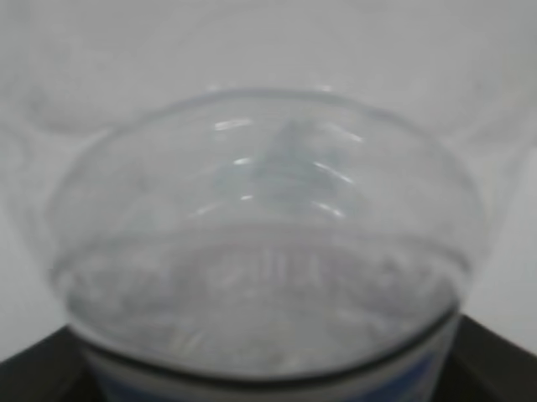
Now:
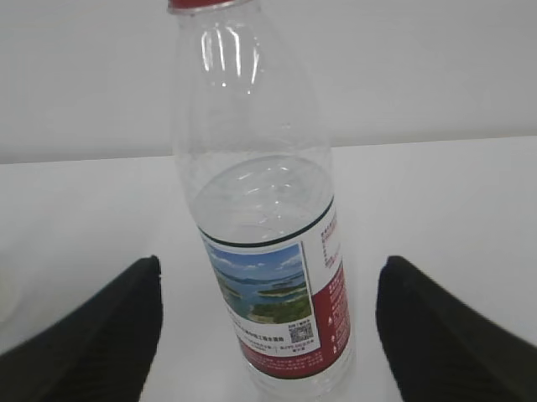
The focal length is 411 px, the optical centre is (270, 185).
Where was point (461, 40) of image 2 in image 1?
out of view
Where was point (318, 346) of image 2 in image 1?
out of view
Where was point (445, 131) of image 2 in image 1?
[485, 132]
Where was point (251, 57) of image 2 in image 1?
out of view
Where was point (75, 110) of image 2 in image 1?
out of view
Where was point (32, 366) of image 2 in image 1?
on the gripper
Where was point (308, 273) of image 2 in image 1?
out of view
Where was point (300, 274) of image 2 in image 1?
out of view
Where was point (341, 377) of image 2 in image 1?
out of view
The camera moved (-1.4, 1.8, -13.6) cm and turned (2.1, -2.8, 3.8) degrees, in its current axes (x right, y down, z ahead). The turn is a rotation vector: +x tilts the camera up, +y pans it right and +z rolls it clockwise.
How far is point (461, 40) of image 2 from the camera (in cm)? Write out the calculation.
Same point in image 1: out of view, so can't triangulate
Estimated depth ≈ 36.6 cm
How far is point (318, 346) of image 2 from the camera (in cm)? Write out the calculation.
Same point in image 1: out of view, so can't triangulate
Estimated depth ≈ 19.4 cm
